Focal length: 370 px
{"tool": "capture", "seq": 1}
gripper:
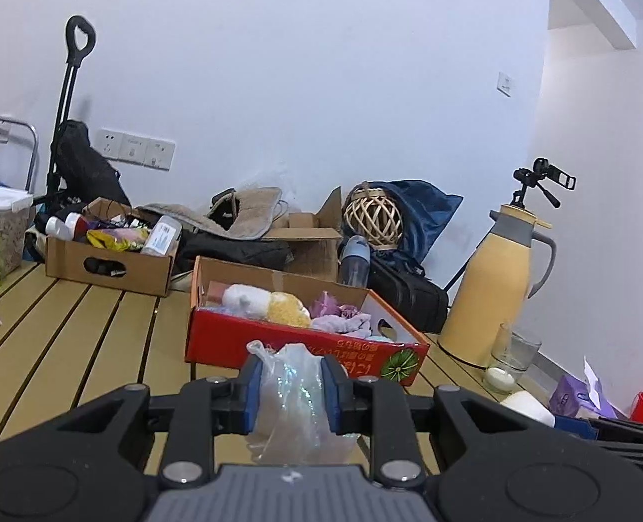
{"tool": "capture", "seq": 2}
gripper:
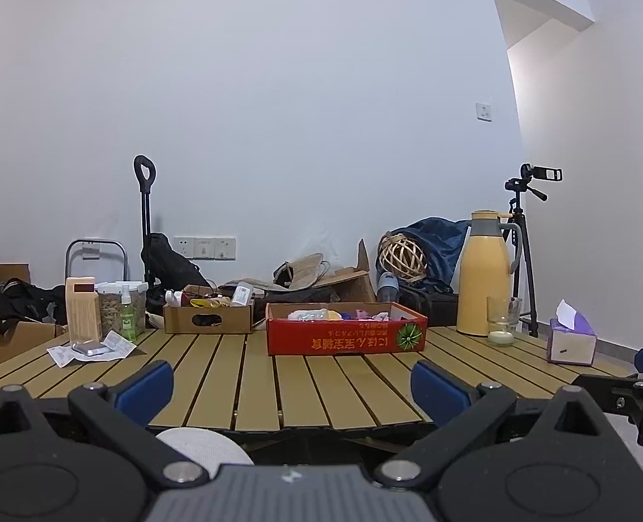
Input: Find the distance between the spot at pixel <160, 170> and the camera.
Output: 140.1 centimeters
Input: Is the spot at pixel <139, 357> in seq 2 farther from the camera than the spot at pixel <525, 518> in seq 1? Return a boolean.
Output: True
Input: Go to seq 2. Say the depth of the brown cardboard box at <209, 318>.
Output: 85.9 centimeters
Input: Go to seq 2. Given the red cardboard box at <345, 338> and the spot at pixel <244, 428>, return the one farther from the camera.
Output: The red cardboard box at <345, 338>
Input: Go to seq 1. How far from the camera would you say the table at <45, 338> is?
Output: 34.3 centimeters
